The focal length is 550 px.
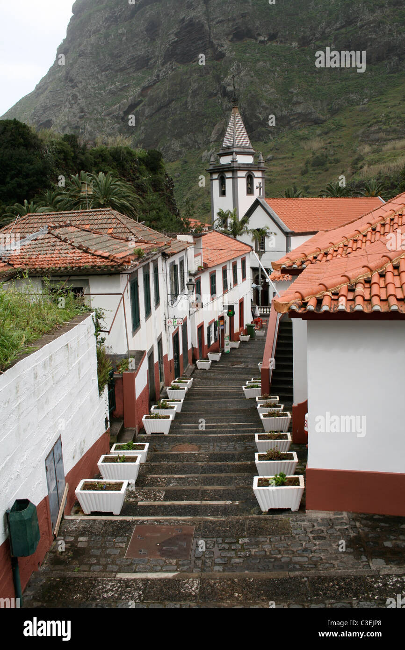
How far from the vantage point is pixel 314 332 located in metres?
7.70

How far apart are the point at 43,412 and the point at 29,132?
33551 mm

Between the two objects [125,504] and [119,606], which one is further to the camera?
[125,504]

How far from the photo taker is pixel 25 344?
6.96 m

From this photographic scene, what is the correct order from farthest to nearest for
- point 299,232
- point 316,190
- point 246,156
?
point 316,190 > point 246,156 > point 299,232

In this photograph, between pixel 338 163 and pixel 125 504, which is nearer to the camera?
pixel 125 504

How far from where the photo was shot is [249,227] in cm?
4697

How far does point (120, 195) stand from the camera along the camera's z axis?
31078 mm

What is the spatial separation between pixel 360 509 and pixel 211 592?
279 centimetres

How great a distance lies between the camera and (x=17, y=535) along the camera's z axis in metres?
5.82

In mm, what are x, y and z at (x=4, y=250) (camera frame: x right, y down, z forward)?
(-5132, -1921, 14219)

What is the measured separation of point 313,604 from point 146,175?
41317mm

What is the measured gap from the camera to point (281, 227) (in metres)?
44.7

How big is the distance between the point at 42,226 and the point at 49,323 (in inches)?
374

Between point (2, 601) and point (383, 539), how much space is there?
4681mm

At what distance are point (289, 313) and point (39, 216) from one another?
42.2ft

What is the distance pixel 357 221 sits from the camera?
1452 centimetres

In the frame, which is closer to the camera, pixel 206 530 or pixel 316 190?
pixel 206 530

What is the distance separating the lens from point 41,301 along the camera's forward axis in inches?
362

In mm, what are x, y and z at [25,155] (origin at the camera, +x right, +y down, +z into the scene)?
(-11048, -10524, 34156)

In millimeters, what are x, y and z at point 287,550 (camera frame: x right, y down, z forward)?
(1091, 2895, 7055)

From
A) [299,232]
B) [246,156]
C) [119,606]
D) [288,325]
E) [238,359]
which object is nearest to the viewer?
[119,606]

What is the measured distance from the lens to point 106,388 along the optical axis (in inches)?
437
